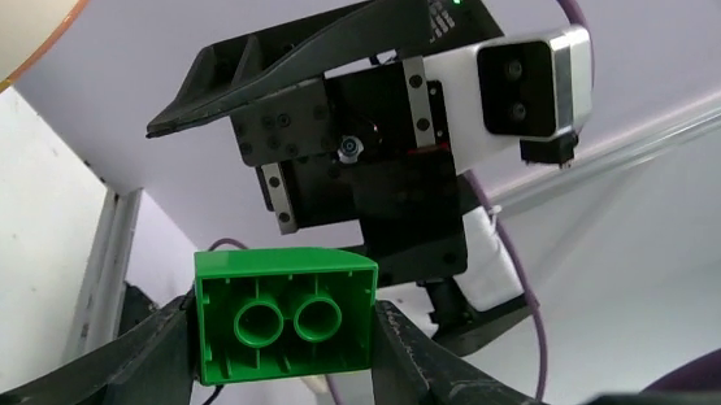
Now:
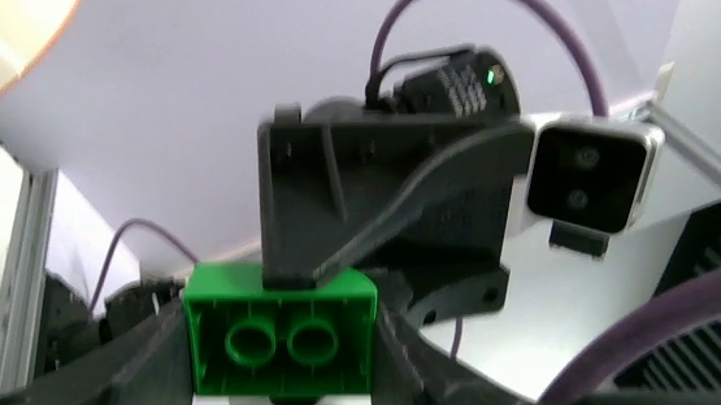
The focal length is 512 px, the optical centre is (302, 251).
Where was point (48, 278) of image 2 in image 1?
[128, 290]
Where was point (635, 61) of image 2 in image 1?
out of view
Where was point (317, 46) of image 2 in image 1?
hidden
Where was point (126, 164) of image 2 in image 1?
[206, 180]
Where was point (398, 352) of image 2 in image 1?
on the gripper
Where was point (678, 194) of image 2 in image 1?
out of view
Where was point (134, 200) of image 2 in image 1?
[216, 217]
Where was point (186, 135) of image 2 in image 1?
hidden
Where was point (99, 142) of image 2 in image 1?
[179, 159]
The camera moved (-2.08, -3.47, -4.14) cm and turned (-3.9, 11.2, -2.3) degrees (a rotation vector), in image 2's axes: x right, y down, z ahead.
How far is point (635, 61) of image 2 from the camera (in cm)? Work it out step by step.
Same point in image 1: out of view, so can't triangulate
Depth ≈ 82.4 cm
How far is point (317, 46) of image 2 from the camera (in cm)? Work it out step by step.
Same point in image 1: hidden, so can't triangulate
Depth ≈ 67.2 cm
